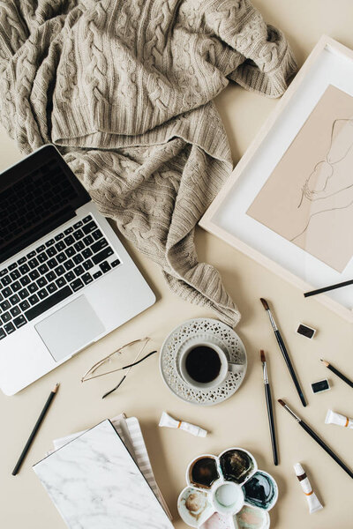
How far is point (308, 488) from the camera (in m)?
0.77
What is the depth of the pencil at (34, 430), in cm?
81.9
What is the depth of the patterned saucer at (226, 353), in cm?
80.5
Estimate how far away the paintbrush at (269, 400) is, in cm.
79.2
